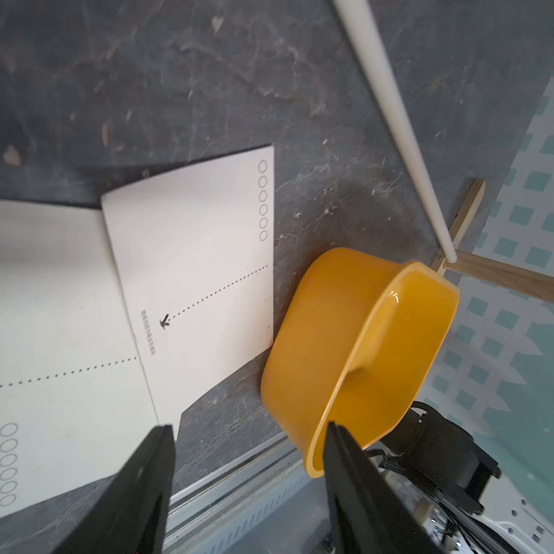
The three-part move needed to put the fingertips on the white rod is 68 mm to the right, 116 mm up and 143 mm forward.
